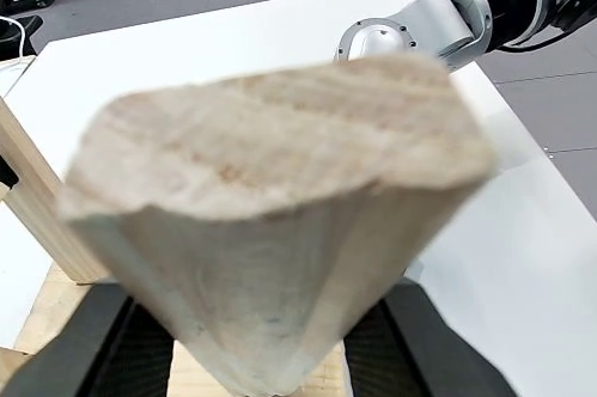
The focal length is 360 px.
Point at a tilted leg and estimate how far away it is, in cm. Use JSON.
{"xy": [276, 207], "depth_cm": 4.1}
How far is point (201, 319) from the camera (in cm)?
6.9
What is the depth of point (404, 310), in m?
0.066
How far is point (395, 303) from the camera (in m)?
0.067
